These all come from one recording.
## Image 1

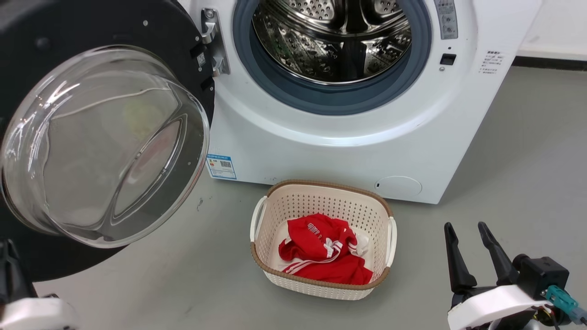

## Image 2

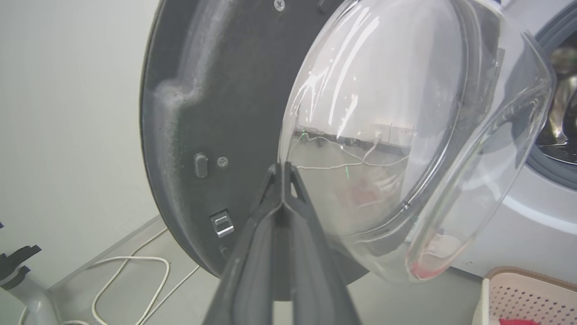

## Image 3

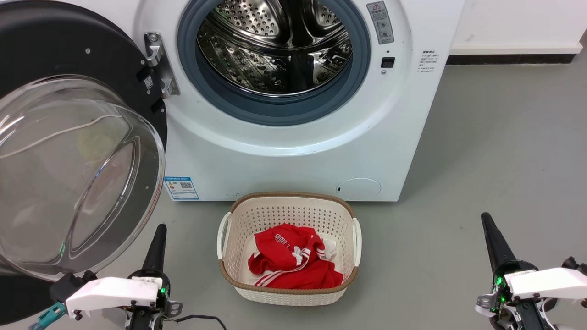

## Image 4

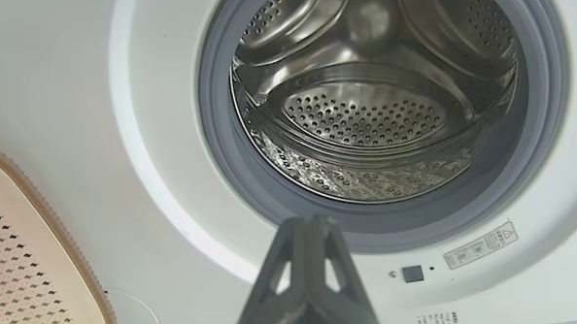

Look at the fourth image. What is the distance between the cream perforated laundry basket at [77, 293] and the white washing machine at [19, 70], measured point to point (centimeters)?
24
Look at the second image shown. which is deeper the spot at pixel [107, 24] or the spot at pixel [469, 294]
spot at pixel [107, 24]
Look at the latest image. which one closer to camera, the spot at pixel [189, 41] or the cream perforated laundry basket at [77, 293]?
spot at pixel [189, 41]
